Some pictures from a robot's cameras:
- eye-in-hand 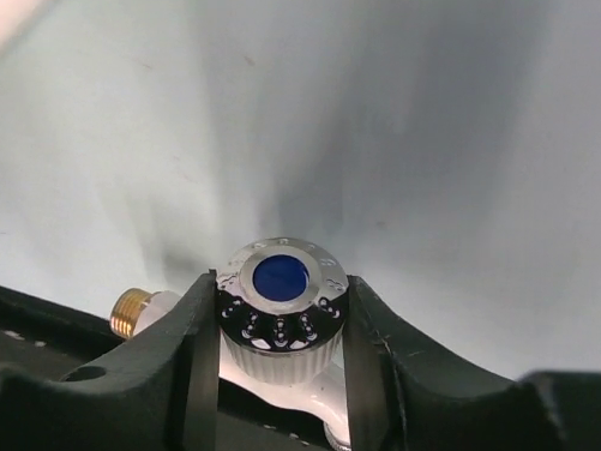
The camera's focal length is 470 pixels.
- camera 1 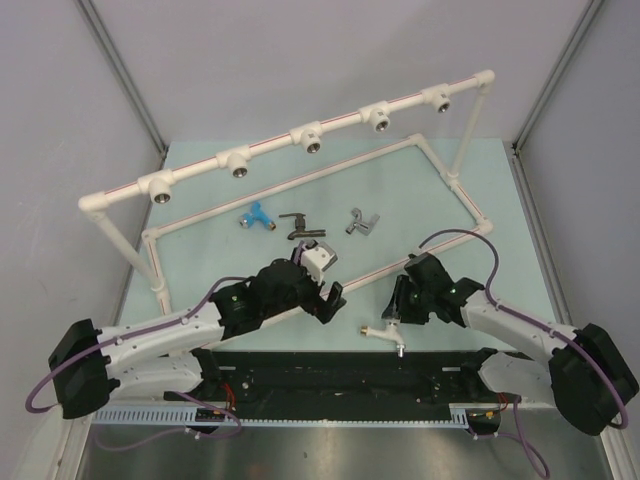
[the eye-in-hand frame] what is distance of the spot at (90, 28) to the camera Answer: Approximately 6.2 inches
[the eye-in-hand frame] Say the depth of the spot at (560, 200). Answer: Approximately 4.8 inches
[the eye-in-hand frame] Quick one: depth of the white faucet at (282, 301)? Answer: Approximately 4.9 inches
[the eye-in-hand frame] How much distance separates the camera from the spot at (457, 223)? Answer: Approximately 5.4 inches
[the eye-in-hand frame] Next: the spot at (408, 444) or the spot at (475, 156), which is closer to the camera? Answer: The spot at (408, 444)
